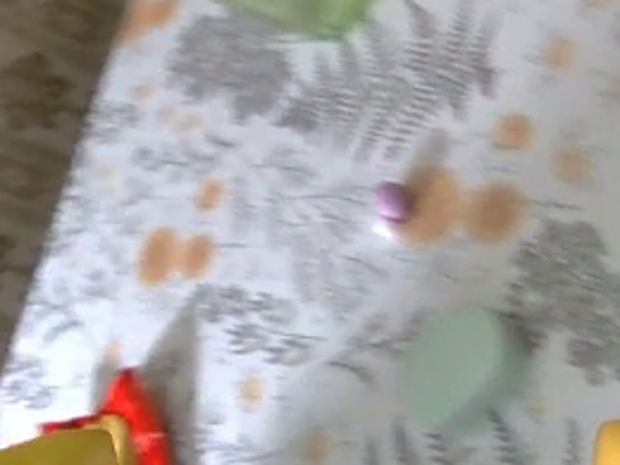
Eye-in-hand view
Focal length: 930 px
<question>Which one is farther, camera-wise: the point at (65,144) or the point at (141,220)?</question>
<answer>point at (65,144)</answer>
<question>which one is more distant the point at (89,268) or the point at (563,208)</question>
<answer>point at (89,268)</answer>
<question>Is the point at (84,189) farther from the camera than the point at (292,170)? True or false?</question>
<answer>True</answer>
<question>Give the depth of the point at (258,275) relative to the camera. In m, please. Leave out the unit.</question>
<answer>0.538</answer>
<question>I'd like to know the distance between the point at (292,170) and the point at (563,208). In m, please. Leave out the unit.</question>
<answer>0.185</answer>
